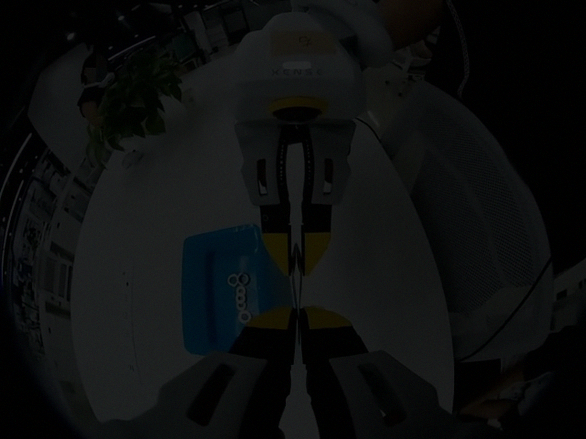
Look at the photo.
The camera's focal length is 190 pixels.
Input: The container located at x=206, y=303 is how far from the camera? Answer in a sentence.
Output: Measured from the camera, the container located at x=206, y=303 is 25 cm away.
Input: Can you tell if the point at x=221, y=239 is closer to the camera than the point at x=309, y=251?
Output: No.
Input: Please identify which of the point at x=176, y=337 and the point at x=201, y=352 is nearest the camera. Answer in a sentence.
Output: From the camera's viewpoint, the closer of the point at x=176, y=337 and the point at x=201, y=352 is the point at x=201, y=352.
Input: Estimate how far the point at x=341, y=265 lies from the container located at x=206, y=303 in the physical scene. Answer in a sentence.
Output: The distance of the container located at x=206, y=303 from the point at x=341, y=265 is about 21 cm.
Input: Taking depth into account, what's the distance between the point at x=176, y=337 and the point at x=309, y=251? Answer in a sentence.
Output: From the point at x=176, y=337 to the point at x=309, y=251 it is 28 cm.
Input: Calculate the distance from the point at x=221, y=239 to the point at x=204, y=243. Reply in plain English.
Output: Straight-line distance, the point at x=221, y=239 to the point at x=204, y=243: 3 cm.
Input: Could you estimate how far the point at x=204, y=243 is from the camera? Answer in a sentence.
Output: From the lens, the point at x=204, y=243 is about 26 cm away.
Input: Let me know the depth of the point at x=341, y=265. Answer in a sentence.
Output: The distance between the camera and the point at x=341, y=265 comes out to 25 cm.
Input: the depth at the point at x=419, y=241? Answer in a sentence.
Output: The scene depth at the point at x=419, y=241 is 25 cm.
